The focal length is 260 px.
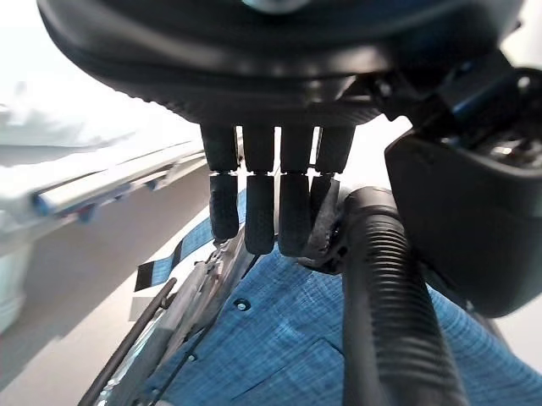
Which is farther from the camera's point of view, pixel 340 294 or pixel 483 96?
pixel 340 294

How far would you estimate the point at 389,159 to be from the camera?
0.241 ft

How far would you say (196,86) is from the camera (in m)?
0.06

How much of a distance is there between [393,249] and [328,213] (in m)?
0.04

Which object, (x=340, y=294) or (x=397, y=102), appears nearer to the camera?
(x=397, y=102)

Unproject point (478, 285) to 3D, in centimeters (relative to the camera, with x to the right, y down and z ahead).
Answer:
(5.0, 1.9, 6.7)

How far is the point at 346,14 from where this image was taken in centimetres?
4.5

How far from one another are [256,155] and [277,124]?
2.5 centimetres

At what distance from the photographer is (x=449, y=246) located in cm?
6.8

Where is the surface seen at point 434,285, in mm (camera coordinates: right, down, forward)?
(49, 23, 83)

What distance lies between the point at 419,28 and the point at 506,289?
0.201 feet

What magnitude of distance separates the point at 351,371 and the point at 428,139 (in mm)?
62

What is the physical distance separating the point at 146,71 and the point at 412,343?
9.0cm

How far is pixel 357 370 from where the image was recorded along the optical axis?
0.07 meters

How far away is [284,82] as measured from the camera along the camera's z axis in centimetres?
6.0

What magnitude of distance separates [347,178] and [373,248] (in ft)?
0.14

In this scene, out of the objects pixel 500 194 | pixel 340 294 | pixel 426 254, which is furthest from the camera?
pixel 340 294

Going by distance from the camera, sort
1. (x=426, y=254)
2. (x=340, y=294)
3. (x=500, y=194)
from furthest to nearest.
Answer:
(x=340, y=294), (x=426, y=254), (x=500, y=194)

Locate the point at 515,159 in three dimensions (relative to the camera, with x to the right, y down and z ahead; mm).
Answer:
(48, -11, 53)

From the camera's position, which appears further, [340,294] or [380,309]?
[340,294]

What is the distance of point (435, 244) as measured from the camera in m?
0.07

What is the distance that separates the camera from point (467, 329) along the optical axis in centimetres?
15.8

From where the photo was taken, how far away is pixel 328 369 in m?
0.19
